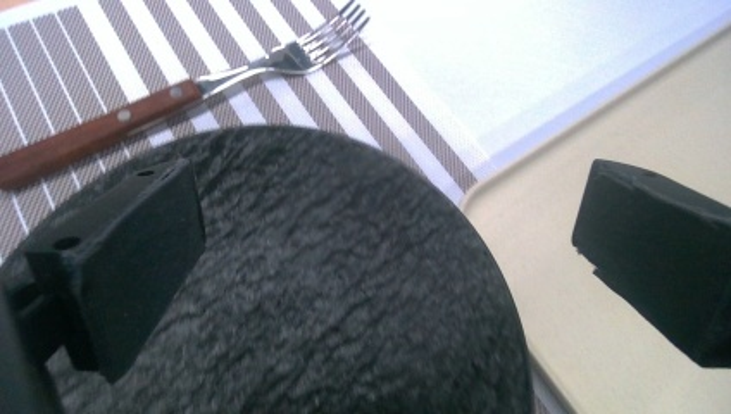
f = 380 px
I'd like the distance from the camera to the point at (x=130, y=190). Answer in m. 0.070 metres
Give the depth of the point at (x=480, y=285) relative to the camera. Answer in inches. 6.3 inches
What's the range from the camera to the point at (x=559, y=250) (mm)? 191 millimetres
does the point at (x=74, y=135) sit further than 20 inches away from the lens no
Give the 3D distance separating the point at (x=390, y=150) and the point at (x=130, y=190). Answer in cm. 15.0 centimetres
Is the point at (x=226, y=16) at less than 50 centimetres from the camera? yes
